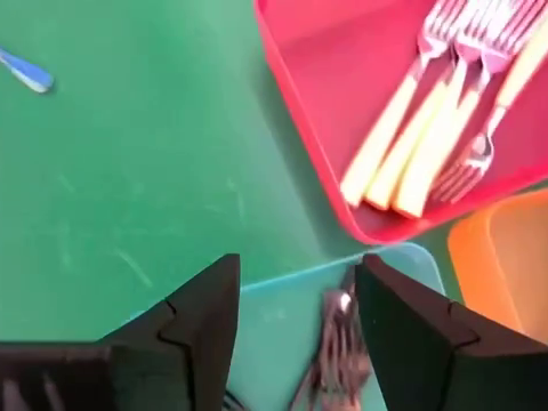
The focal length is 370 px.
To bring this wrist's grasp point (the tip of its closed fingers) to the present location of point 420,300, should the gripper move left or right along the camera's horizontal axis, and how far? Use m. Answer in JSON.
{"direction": "right", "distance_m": 0.022}

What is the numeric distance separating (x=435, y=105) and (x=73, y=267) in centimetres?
29.9

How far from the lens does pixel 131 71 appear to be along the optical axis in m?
0.299

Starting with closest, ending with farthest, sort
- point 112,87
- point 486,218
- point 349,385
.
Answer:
point 486,218, point 349,385, point 112,87

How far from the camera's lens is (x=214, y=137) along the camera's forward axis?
0.955ft

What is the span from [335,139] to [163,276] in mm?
166

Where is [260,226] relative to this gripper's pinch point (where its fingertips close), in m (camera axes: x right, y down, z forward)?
(-0.018, -0.003, 0.171)

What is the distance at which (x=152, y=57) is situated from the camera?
301 mm

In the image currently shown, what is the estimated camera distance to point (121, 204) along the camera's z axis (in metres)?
0.282

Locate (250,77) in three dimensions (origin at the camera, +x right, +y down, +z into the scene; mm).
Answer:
(-19, -103, 299)

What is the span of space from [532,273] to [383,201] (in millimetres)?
123

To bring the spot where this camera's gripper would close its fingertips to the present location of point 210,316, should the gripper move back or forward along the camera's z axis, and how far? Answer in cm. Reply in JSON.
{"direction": "back", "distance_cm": 3.7}

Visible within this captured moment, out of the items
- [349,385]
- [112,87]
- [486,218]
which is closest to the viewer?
[486,218]

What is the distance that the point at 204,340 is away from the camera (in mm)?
70

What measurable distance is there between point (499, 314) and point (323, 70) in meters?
0.211

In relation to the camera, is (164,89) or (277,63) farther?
(164,89)

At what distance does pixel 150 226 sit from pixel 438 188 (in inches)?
8.41

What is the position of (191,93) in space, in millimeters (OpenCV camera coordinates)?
(-66, -90, 297)

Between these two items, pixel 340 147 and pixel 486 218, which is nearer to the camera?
pixel 486 218

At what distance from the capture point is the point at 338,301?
26.9 centimetres

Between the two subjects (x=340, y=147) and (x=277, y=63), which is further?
(x=340, y=147)

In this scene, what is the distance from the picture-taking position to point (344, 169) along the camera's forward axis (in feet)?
0.937

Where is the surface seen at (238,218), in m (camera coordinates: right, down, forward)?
(-0.027, 0.010, 0.281)

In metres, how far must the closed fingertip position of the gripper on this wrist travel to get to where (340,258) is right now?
0.174

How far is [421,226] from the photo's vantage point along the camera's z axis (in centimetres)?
21.9

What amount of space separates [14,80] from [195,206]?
0.185 m

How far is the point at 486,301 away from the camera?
0.770ft
